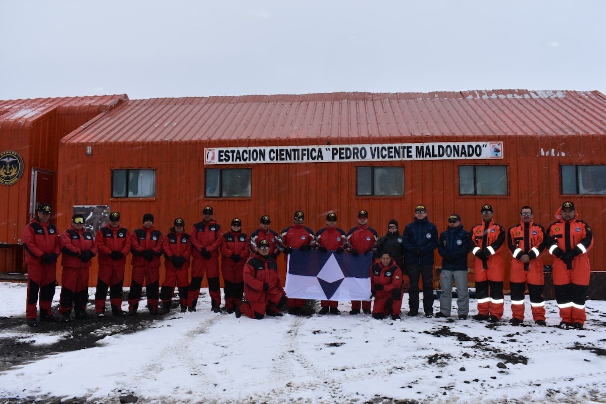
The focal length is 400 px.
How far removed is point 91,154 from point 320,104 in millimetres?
7009

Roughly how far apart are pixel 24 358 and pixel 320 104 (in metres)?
10.4

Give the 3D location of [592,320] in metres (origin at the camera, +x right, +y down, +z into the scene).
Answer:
(5.01, 2.06, 6.96)

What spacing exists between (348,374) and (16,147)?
1211 centimetres

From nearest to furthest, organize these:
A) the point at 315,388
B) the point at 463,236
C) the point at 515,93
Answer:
1. the point at 315,388
2. the point at 463,236
3. the point at 515,93

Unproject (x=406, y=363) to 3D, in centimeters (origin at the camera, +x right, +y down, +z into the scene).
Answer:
(121, 189, 470)

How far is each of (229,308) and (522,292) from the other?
205 inches

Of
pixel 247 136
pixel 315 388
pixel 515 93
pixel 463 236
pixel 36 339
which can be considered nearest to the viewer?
pixel 315 388

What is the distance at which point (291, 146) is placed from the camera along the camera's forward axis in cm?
1061

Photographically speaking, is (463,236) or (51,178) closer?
(463,236)

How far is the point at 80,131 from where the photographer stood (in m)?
11.8

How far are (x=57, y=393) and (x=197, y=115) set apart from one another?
1007 cm

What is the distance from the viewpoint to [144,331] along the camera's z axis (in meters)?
6.28

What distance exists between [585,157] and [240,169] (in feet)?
28.7

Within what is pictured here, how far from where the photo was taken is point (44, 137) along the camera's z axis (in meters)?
12.4

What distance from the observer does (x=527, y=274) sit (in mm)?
6688

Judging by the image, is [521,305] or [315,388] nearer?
[315,388]

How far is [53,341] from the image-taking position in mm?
5754

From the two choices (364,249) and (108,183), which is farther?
(108,183)

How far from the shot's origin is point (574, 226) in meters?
6.57

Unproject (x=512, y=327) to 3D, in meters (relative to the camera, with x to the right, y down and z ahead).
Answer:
(3.33, 2.00, 6.39)

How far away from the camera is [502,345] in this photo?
5.36m

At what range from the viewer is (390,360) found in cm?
483
